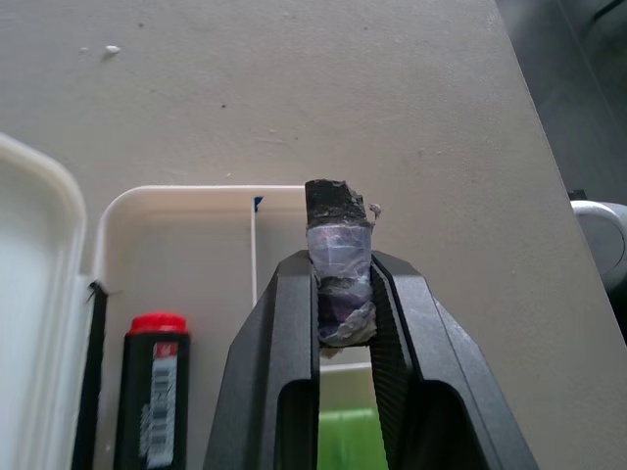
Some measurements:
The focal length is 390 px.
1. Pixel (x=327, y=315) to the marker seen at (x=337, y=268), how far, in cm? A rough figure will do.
1 centimeter.
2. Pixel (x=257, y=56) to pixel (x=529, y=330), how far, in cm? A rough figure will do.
19 centimeters.
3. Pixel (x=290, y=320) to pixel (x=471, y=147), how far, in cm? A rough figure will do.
17 centimeters.
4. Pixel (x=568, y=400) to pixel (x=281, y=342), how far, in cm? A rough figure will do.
15 centimeters.
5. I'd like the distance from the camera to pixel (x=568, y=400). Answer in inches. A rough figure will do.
6 inches.
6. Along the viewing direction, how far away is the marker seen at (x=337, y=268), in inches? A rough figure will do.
3 inches.
